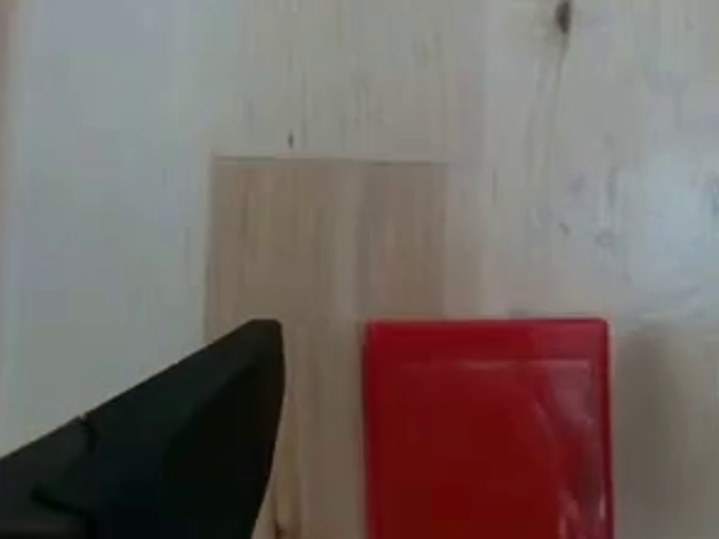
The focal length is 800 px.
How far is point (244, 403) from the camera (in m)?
0.090
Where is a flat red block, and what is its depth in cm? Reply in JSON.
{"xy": [483, 481], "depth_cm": 10.9}
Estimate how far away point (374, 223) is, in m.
0.127
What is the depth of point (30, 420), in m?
0.124
